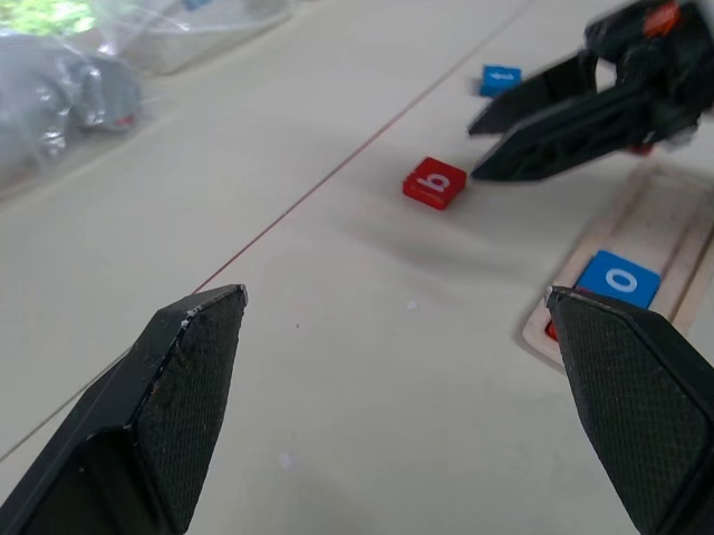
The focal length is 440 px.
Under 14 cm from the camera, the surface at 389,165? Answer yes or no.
no
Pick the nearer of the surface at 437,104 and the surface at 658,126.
the surface at 658,126
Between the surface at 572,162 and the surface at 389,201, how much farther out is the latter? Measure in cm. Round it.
~7 cm
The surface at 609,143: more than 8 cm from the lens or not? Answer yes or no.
yes
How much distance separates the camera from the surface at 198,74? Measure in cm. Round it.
~37 cm
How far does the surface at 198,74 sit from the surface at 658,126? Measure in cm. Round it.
~34 cm
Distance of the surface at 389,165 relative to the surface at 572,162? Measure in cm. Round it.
~12 cm
